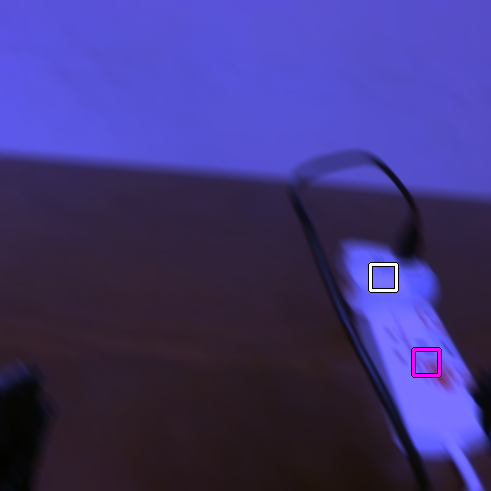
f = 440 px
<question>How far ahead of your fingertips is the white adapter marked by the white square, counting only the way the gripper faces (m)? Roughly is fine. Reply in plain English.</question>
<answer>It's 0.23 m.</answer>
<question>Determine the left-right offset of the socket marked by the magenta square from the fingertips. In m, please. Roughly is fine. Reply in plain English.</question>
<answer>From here, 0.12 m right.</answer>
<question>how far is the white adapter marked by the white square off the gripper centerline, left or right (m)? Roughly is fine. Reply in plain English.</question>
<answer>Something like 0.10 m right.</answer>
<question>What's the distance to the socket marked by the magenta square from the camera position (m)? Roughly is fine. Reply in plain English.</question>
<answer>Close to 0.31 m.</answer>
